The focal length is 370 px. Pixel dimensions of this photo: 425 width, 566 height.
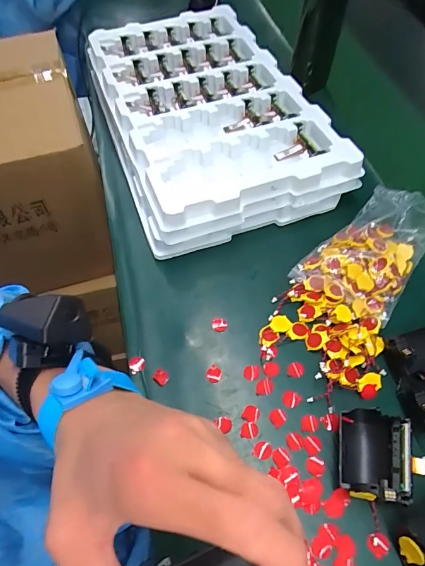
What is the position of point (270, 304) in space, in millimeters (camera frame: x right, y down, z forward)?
(63, 25, 412)

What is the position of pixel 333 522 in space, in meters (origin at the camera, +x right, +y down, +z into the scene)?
(0.100, 0.199, 0.291)

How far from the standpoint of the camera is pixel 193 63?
1.902 feet

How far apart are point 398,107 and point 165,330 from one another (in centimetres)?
55.9

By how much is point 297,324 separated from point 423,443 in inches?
6.19

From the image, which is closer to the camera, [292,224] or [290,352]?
[290,352]

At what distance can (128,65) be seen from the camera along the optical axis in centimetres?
58.0

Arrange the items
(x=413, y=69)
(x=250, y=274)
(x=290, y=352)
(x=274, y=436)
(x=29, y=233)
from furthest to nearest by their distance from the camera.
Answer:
1. (x=413, y=69)
2. (x=29, y=233)
3. (x=250, y=274)
4. (x=290, y=352)
5. (x=274, y=436)

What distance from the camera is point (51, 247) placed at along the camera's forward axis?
60.7 cm

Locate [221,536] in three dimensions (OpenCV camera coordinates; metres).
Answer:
(0.003, 0.094, 0.129)

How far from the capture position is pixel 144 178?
460mm

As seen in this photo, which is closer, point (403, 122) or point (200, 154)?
point (200, 154)

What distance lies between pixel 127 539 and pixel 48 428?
8.5 cm

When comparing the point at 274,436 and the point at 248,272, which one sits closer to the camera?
the point at 274,436

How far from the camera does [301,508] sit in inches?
11.75

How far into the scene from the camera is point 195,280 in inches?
17.50

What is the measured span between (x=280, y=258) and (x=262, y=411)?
7.07 inches

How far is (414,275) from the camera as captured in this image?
1.352 ft

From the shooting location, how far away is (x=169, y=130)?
0.506m

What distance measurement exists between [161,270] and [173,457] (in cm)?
32.1

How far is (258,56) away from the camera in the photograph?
1.861 ft

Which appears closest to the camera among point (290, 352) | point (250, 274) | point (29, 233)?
point (290, 352)

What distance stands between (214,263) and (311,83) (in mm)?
324
